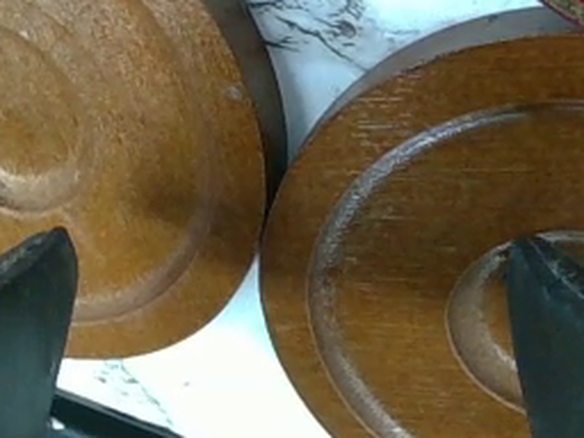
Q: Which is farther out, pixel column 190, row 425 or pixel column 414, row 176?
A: pixel column 190, row 425
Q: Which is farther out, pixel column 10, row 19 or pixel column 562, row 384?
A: pixel column 10, row 19
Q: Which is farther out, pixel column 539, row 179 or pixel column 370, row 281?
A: pixel column 370, row 281
